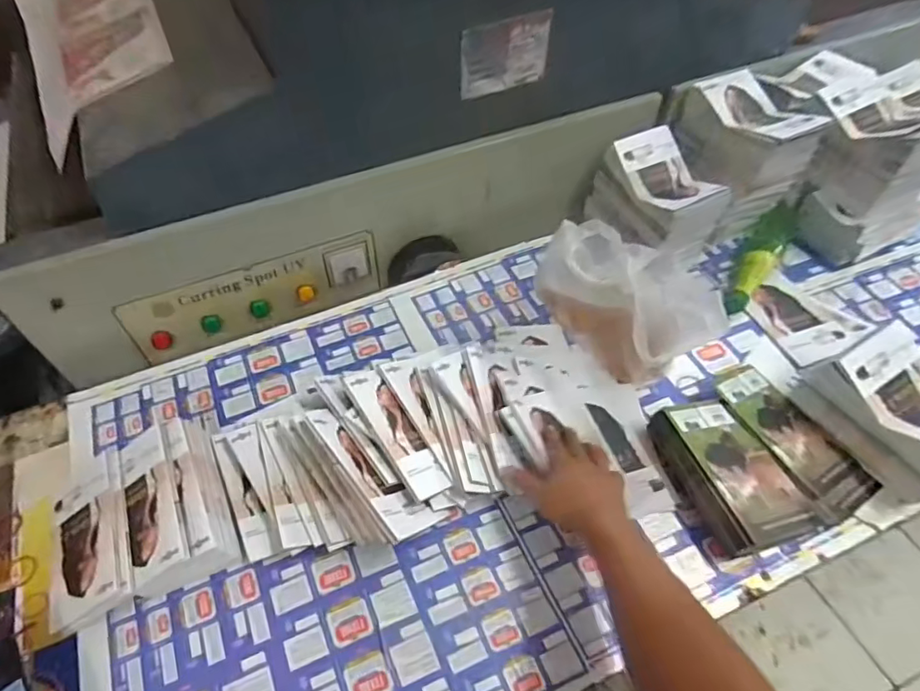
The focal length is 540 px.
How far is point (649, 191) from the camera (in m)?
0.815
